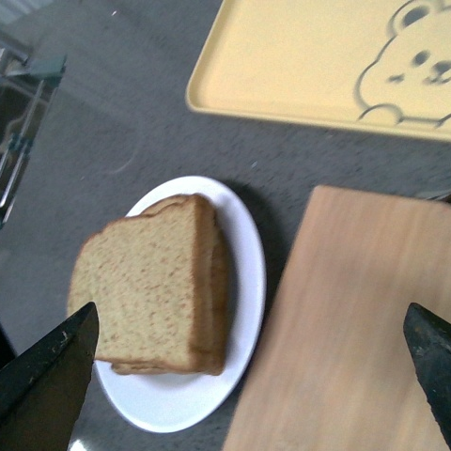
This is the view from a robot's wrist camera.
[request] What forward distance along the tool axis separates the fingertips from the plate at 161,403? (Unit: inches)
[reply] roughly 3.7 inches
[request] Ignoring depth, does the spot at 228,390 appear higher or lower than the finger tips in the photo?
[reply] lower
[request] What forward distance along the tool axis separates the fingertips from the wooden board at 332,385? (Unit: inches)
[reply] roughly 2.3 inches
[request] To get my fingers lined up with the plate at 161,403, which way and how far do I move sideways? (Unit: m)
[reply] left: 0.045 metres
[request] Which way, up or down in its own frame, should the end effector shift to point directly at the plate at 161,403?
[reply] down
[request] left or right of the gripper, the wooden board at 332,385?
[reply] right
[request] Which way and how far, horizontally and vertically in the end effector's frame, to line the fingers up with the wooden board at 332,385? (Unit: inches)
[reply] right: 2.3 inches and down: 4.2 inches
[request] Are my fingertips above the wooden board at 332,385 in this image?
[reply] yes
